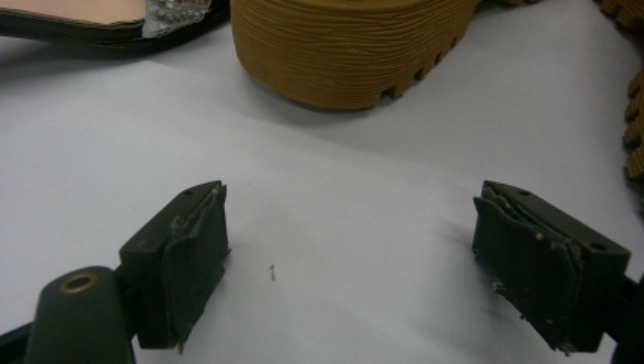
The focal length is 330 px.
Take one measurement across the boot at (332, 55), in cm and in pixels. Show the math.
True span ≈ 9.5 cm
Opposite edges: (237, 55), (445, 55)
Span in the image = 445 - 237 = 208 px
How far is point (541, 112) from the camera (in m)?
0.141
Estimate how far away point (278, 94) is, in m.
0.147
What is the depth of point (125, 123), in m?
0.137
